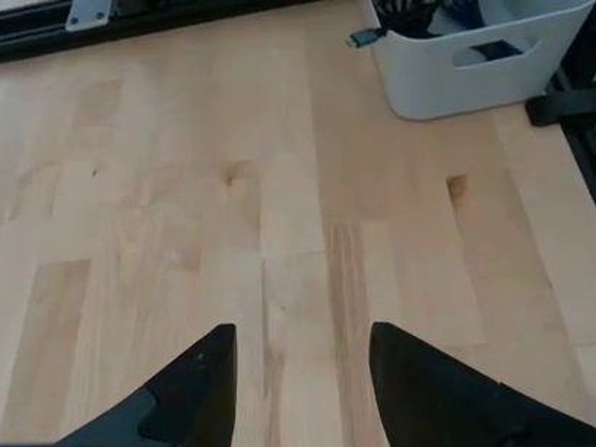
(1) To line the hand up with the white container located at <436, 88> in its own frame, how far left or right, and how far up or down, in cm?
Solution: Right by 12.0 cm; up by 6.1 cm.
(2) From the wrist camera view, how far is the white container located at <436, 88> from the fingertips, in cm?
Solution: Approximately 31.0 cm.
